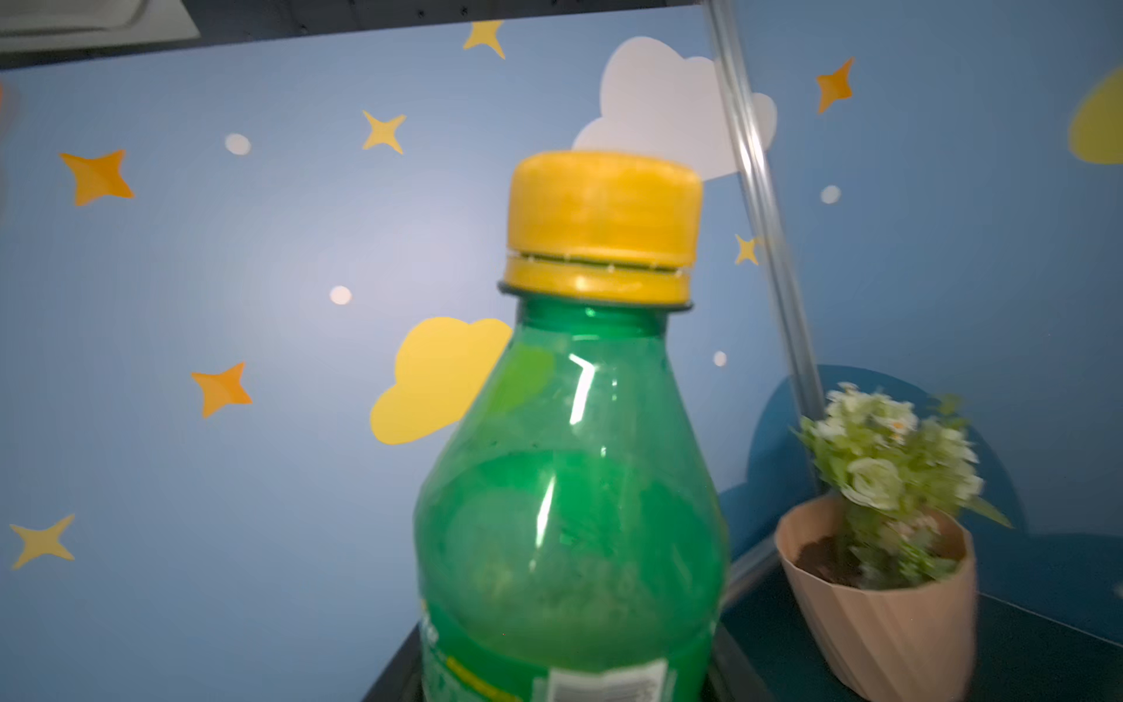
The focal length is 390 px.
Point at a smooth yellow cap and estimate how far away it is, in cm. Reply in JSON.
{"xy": [602, 220], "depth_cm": 6.0}
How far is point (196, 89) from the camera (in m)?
0.396
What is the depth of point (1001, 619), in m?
0.527
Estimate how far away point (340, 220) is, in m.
0.447
